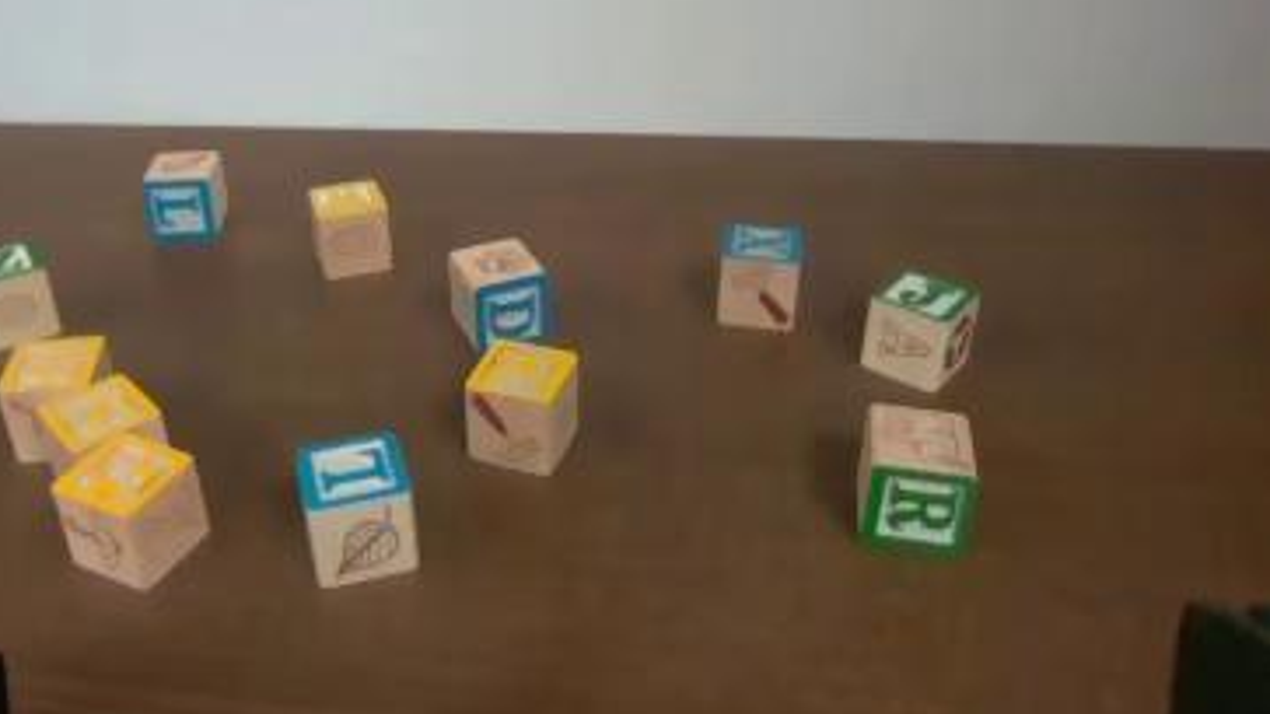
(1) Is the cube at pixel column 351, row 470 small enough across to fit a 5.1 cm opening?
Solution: Yep
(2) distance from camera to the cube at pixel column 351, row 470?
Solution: 33.4 cm
